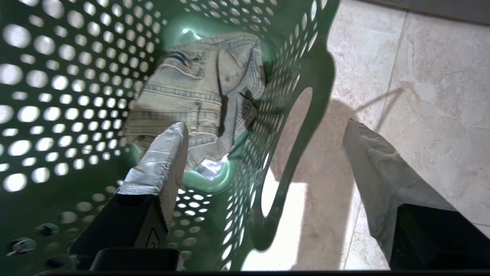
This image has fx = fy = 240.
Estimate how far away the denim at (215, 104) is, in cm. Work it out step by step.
True size ≈ 18.5 cm
Endpoints: (158, 66), (247, 126)
Size in pixels = √((247 − 158)² + (126 − 66)²) = 107 px
Distance from the camera = focal length × true size / size in pixels = 240 × 18.5 / 107 = 41.5 cm
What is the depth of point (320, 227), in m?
0.52
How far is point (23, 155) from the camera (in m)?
0.28
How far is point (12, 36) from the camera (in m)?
0.23
